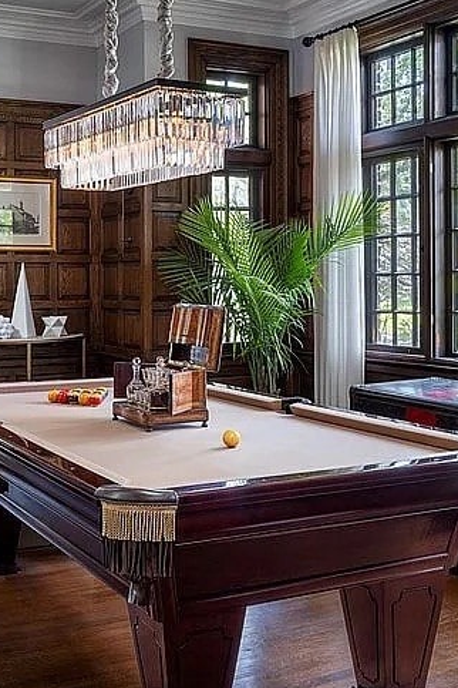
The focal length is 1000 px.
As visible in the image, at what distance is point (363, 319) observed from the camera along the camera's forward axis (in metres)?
5.87

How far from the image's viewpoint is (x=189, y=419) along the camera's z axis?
3550 mm

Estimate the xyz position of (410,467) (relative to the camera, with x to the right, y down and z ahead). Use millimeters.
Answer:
(474, 322, 2657)

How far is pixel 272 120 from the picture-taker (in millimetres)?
6515

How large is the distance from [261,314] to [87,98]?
2.15 metres

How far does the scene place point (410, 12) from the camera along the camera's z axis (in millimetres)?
5397

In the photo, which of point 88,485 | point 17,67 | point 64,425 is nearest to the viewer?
point 88,485

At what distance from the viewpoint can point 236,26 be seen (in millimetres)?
6318

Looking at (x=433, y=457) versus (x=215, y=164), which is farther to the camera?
(x=215, y=164)

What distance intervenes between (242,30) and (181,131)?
307 centimetres

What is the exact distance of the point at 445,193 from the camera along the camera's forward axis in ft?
17.8

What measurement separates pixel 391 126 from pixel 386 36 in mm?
507

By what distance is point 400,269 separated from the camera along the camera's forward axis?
5808 mm

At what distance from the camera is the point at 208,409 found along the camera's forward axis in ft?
13.1

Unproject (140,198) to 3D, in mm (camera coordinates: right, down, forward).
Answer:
(-546, -891, 6099)

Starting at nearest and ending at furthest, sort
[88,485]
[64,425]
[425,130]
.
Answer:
[88,485] < [64,425] < [425,130]

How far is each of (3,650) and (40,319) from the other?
3.25m

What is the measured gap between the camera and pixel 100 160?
154 inches

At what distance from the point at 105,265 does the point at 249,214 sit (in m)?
1.02

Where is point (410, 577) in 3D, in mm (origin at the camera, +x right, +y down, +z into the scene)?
(537, 689, 3027)

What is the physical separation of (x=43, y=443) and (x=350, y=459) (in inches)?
37.7

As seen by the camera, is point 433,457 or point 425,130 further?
point 425,130

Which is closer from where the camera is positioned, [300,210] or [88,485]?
[88,485]
